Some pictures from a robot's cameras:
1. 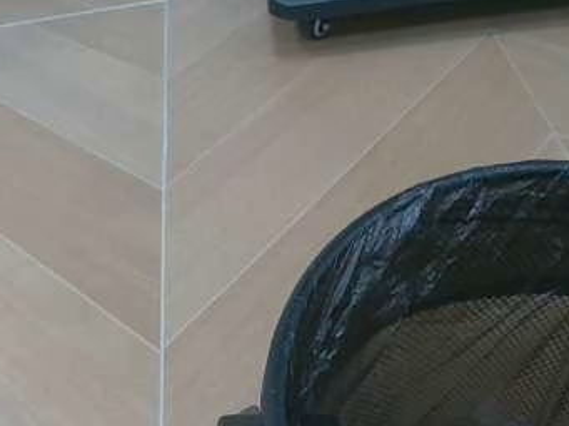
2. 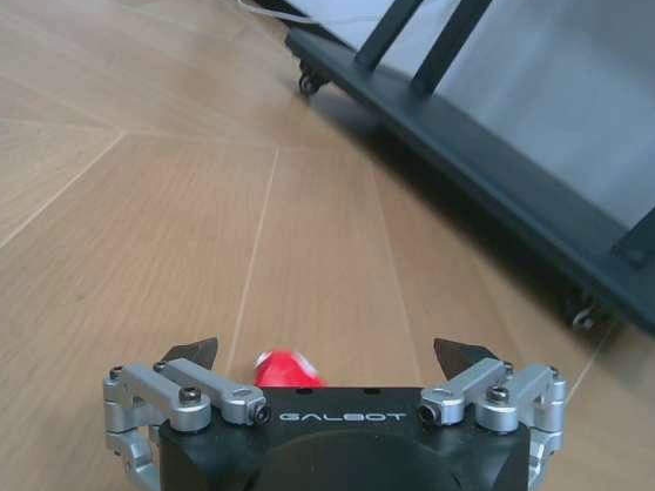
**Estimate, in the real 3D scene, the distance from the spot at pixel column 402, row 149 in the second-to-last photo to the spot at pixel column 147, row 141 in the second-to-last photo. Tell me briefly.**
Just about 27.8 cm.

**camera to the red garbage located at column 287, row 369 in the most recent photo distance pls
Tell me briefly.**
Estimated at 22.8 cm.

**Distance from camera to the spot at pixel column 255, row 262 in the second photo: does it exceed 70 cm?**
No.

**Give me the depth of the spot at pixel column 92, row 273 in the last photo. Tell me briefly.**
Somewhere near 26.4 cm.

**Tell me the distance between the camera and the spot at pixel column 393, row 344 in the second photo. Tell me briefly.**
Roughly 36.2 cm from the viewpoint.

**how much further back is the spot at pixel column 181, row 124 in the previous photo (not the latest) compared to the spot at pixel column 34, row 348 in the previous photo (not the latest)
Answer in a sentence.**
That's about 20.9 cm.

